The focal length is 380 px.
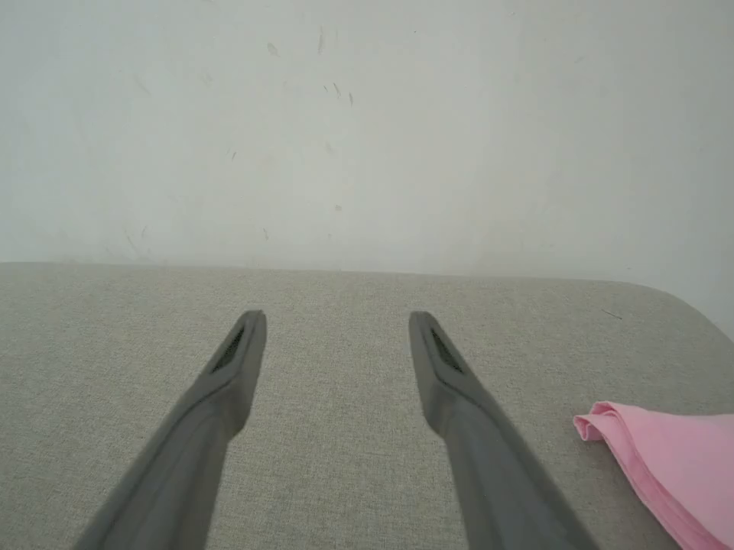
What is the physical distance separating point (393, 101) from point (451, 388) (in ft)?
1.547

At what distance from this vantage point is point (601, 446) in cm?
26.9

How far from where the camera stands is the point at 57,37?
0.477 metres

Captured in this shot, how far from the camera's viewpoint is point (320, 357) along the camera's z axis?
334mm

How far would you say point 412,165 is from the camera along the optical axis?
1.734 feet

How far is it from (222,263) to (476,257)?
1.413 feet

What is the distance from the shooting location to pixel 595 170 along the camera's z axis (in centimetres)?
50.7

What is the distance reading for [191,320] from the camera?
0.382 m

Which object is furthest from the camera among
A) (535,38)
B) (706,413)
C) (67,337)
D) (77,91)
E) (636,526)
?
(77,91)

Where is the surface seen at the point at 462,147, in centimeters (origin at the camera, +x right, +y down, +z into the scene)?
(12.5, -16.8, 50.8)

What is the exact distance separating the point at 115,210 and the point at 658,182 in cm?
82.5

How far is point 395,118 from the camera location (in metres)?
0.496

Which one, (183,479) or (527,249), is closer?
(183,479)

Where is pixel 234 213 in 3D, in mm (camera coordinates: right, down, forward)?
(-217, -100, 600)

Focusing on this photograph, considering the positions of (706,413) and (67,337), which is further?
(67,337)

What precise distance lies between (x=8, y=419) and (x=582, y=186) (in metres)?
0.664

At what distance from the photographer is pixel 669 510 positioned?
218mm

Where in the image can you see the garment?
(723, 473)
